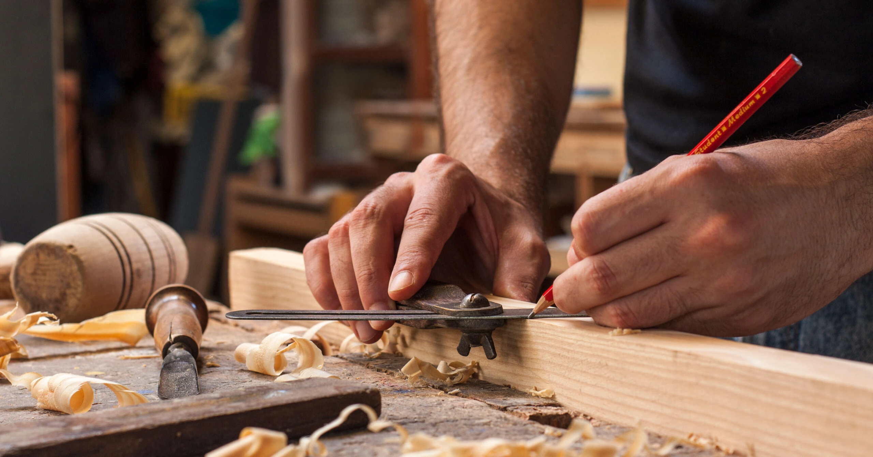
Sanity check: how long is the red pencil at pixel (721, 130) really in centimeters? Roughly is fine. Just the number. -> 17
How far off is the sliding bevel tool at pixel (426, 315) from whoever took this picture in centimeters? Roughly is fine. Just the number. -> 54
